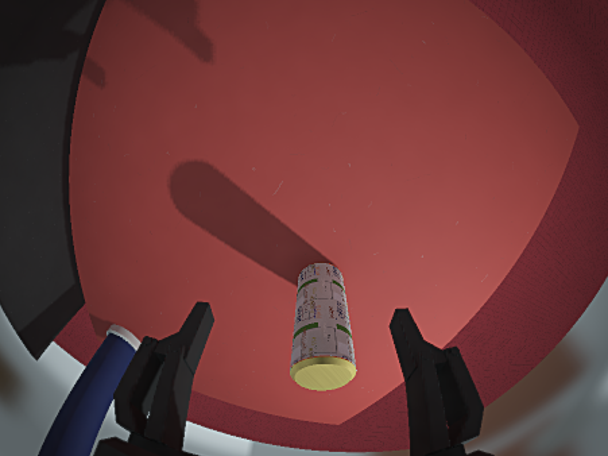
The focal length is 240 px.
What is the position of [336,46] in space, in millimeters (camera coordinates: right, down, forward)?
(31, -166, 180)

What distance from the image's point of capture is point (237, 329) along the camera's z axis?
33.6 centimetres

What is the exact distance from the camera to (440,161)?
222mm

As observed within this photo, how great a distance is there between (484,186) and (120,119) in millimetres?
434

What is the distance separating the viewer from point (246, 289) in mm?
300

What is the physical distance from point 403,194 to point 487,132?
127 mm

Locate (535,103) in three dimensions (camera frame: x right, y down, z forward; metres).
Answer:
(0.292, -0.153, 0.177)

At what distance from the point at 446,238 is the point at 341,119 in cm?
18.5

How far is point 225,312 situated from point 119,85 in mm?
329

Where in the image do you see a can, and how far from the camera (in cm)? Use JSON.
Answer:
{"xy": [321, 331], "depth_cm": 18.2}

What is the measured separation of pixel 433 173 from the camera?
0.748 ft

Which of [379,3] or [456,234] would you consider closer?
[379,3]

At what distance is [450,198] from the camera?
0.239 meters

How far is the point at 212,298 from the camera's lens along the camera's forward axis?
0.311 metres

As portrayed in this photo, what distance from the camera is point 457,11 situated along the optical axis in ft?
0.482

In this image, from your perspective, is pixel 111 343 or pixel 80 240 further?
pixel 111 343

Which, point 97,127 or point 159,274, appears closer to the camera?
point 97,127

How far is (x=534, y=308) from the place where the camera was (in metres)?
1.562
